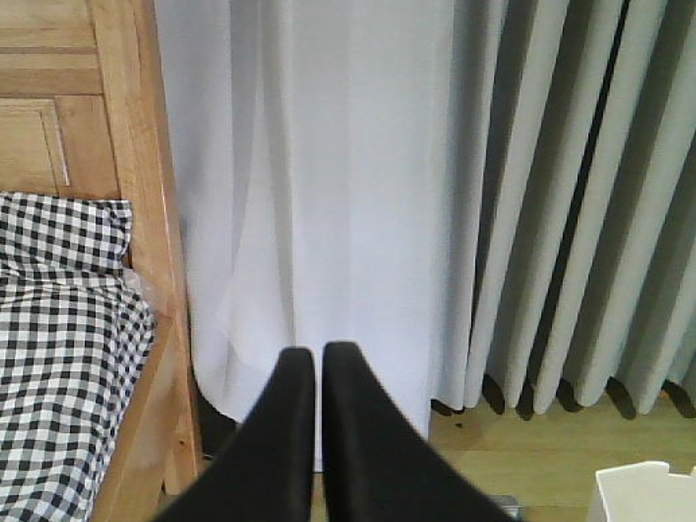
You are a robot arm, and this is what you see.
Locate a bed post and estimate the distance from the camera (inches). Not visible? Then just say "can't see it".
(135, 199), 35.1 inches
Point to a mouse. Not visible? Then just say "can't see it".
can't see it
